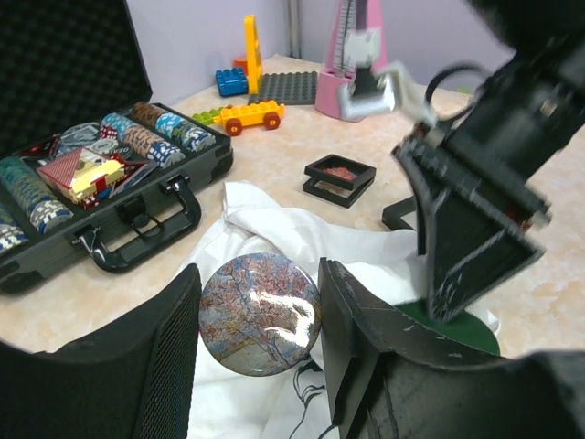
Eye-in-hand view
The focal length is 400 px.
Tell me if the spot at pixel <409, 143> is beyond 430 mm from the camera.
No
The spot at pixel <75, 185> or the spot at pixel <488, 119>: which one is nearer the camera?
The spot at pixel <488, 119>
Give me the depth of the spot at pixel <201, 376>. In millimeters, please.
329 mm
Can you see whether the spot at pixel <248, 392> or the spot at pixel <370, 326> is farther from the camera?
The spot at pixel <248, 392>
